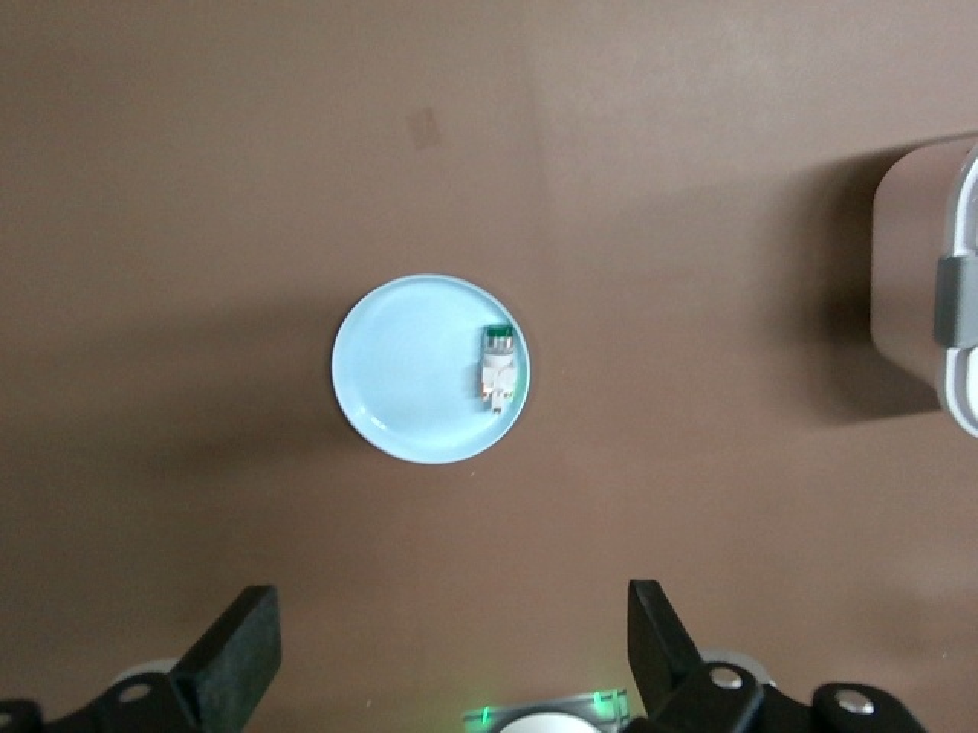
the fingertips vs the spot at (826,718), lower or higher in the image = higher
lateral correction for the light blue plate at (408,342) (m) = left 0.071
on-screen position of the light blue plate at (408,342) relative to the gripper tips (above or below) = above
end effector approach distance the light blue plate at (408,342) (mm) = 402
